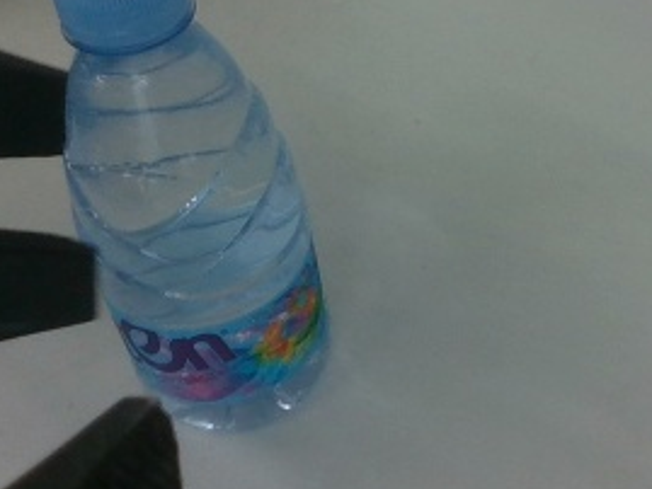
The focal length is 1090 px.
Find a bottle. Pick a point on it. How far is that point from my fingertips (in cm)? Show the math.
Where the fingertips would meet: at (509, 470), depth ≈ 11.9 cm
Bottle: at (187, 204), depth ≈ 29.0 cm
Forward = object depth - fingertip depth = 29.0 - 11.9 = 17.1 cm
Right of the fingertips ≈ -7.5 cm
Down from the fingertips ≈ -2.5 cm
Distance = √(forward² + right² + down²) = √(17.1² + (-7.5)² + (-2.5)²) = 18.8 cm
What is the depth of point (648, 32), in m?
0.502
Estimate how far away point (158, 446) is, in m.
0.110
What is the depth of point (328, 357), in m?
0.386
